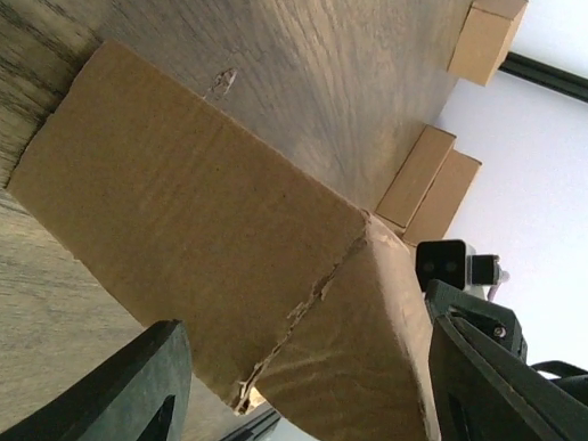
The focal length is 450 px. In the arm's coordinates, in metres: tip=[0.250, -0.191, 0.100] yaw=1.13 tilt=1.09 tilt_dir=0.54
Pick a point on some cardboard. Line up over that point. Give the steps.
Cardboard: pixel (292, 288)
Going straight down, the gripper lands at: (310, 344)
Error right in the picture ~ 0.006 m, after correcting for the viewing angle (in raw pixels, the point is left of the landing spot)
Error up in the picture ~ 0.008 m
Picture right, in the arm's axes = (cos(yaw), sin(yaw)) = (cos(1.13), sin(1.13)) = (0.427, 0.904)
Picture up, in the arm's axes = (-sin(yaw), cos(yaw)) = (-0.904, 0.427)
Move = error right * picture right + error up * picture up = 0.006 * (0.427, 0.904) + 0.008 * (-0.904, 0.427) = (-0.005, 0.009) m
New position = tip + move = (0.250, -0.191) + (-0.005, 0.009) = (0.245, -0.182) m
Distance to move = sqrt((-0.005)**2 + 0.009**2) = 0.010 m
Lined up already (within 0.02 m)? 0.010 < 0.02, so yes
